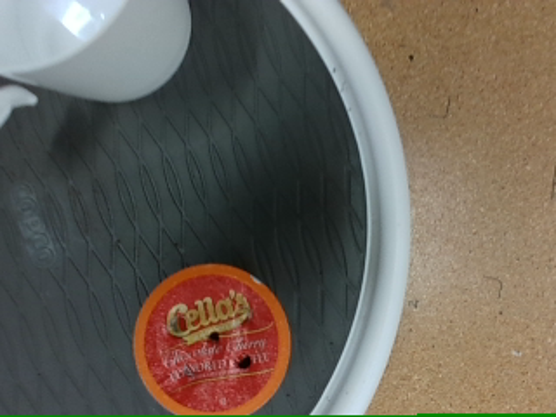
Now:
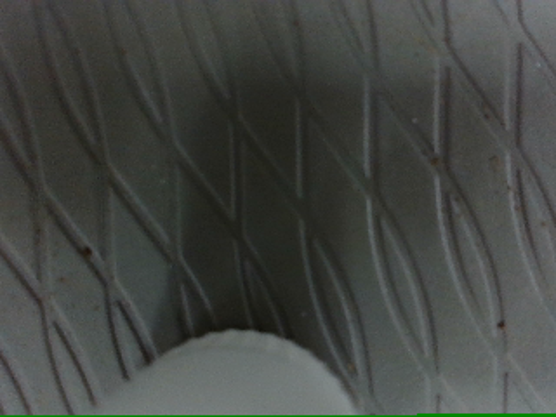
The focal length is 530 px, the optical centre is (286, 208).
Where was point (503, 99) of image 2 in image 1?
[320, 196]
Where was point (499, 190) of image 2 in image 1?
[319, 226]
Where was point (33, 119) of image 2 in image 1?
[160, 198]
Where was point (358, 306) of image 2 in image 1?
[271, 266]
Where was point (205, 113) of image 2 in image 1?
[219, 197]
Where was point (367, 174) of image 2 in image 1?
[275, 220]
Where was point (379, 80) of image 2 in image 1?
[279, 188]
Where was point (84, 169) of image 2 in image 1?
[176, 216]
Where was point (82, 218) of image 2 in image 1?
[175, 233]
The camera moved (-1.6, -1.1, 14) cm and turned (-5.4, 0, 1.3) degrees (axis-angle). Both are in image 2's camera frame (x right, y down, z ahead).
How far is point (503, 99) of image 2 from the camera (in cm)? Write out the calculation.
Same point in image 1: (320, 196)
Lens distortion: small
Corrected for the turn = (320, 196) rotated by (5.4, 0, -1.3) degrees = (319, 145)
Disparity in x = 319 - 503 = -184 px
Pixels from centre = 319 - 286 = 33 px
Depth = (focal length · move right - pixels from centre · move ahead) / disparity = (530 · (-1.6) - 33 · 14) / (-184) = (-848 - 462) / (-184) = -1310 / (-184) = 7.1 cm
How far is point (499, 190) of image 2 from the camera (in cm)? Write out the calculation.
Same point in image 1: (319, 226)
Lens distortion: small
Corrected for the turn = (319, 226) rotated by (5.4, 0, -1.3) degrees = (319, 175)
Disparity in x = 319 - 499 = -180 px
Pixels from centre = 319 - 286 = 33 px
Depth = (focal length · move right - pixels from centre · move ahead) / disparity = (530 · (-1.6) - 33 · 14) / (-180) = (-848 - 462) / (-180) = -1310 / (-180) = 7.3 cm
